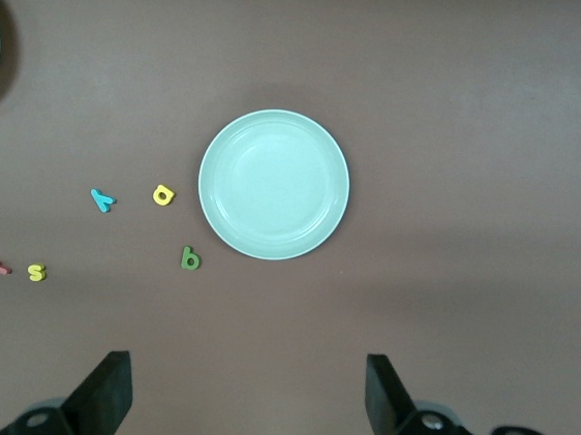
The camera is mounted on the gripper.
How far is the blue plate at pixel (274, 177) beyond where the jaws currently end, along the gripper axis? I need it in millimeters. Just the number.
391
How far do I need to slide sideways to line up with the blue plate at pixel (274, 177)? I need it in millimeters.
right by 9
